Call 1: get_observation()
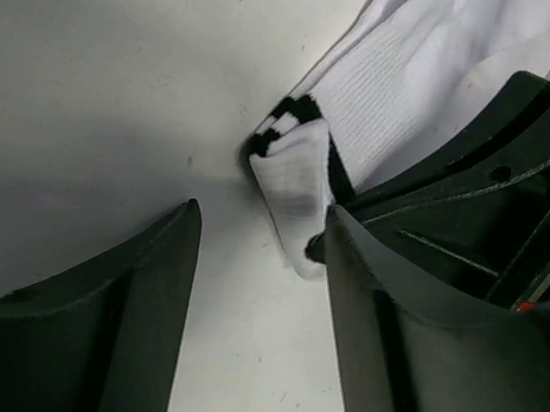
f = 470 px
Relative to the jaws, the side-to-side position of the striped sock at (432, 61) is eight centimetres to the right.
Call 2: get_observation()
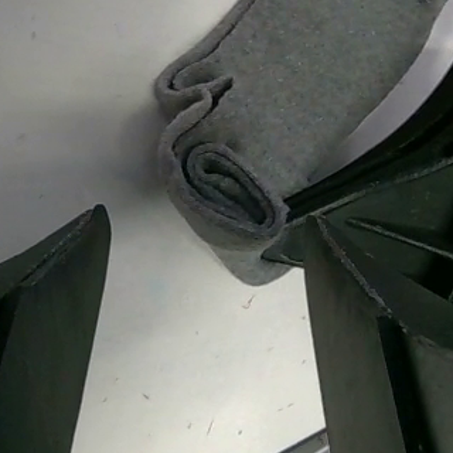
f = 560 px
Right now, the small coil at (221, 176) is five centimetres from the gripper tips.
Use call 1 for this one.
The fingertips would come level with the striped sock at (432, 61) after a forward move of ten centimetres.
